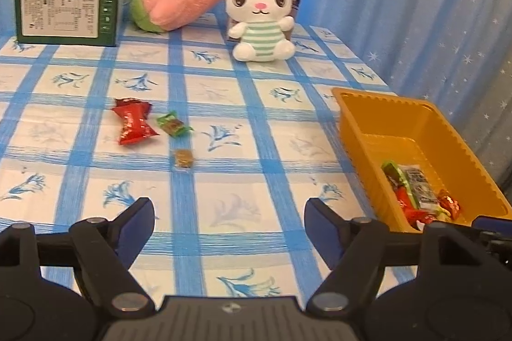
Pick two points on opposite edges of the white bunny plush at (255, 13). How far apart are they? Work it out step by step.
True span ~ 11.5 cm
Edge pixels: (229, 15), (289, 11)
Apparent span = sqrt((289 - 229)**2 + (15 - 11)**2) = 60 px
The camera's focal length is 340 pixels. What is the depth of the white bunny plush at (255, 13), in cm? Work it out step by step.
Depth = focal length * true span / apparent span = 340 * 11.5 / 60 = 65.2 cm
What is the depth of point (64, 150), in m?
0.39
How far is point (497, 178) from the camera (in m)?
1.11
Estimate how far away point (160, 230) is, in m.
0.33
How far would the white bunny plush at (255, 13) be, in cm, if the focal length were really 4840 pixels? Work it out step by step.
Depth = focal length * true span / apparent span = 4840 * 11.5 / 60 = 927.7 cm
